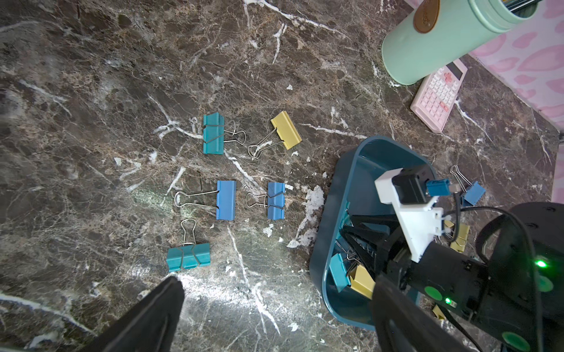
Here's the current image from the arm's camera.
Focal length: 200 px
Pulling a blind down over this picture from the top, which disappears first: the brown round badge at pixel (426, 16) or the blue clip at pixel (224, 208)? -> the brown round badge
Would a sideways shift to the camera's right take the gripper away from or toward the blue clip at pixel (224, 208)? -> away from
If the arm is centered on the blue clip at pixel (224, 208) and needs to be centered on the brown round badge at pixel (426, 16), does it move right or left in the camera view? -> right
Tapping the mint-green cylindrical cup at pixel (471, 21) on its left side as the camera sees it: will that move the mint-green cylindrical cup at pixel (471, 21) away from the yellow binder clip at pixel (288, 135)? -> yes
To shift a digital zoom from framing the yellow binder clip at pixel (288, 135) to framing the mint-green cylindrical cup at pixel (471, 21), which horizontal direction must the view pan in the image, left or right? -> right
